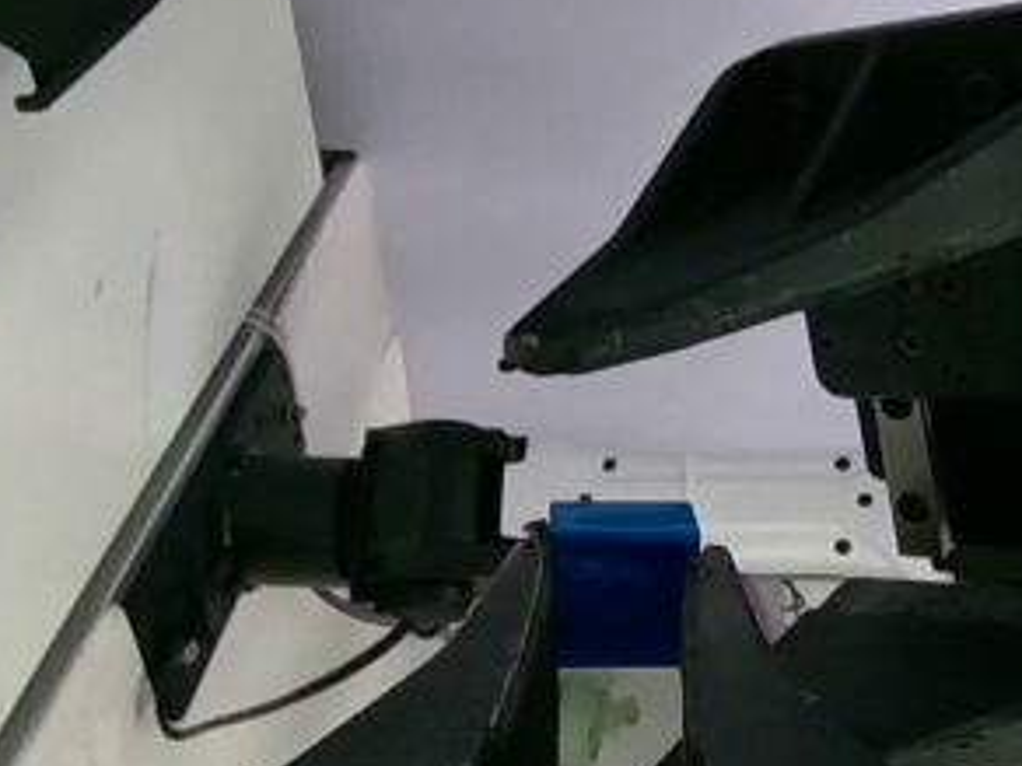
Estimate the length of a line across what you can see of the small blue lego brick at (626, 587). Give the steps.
Physical span ≈ 1.7 cm
Edge pixels: (626, 505), (626, 666)
Apparent span = 666 - 505 = 161 px
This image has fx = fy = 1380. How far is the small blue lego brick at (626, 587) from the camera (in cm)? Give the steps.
Distance = focal length × physical span / apparent span = 1380 × 1.7 / 161 = 14.6 cm
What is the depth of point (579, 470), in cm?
62.4
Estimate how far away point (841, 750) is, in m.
0.090
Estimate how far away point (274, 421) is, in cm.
69.8
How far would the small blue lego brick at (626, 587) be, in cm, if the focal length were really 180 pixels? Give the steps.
Distance = focal length × physical span / apparent span = 180 × 1.7 / 161 = 1.9 cm
